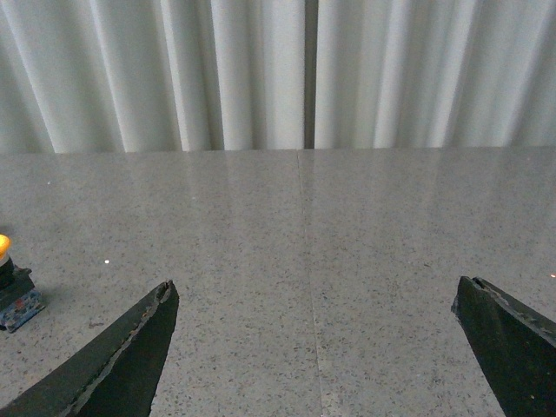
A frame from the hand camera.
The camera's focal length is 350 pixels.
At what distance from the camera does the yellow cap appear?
Roughly 0.277 m.
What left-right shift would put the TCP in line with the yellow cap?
0.230 m to the left to line up with the yellow cap.
